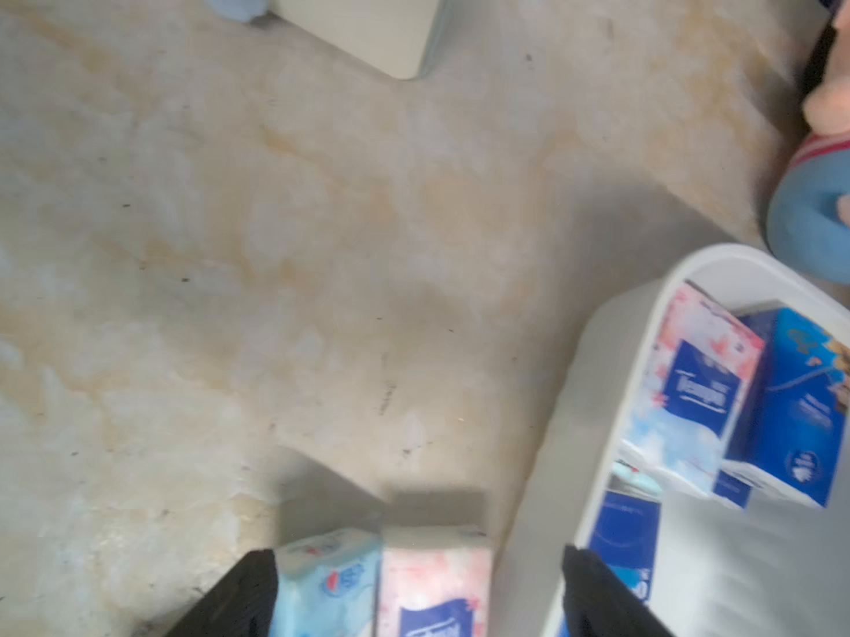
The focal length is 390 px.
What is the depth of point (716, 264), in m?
0.170
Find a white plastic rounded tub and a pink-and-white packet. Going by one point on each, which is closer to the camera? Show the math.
White plastic rounded tub: at (770, 577), depth ≈ 19.4 cm
Pink-and-white packet: at (434, 572), depth ≈ 16.5 cm
Comparison: 16.5 < 19.4
Closer: pink-and-white packet
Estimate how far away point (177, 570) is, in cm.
16.8
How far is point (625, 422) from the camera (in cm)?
14.8
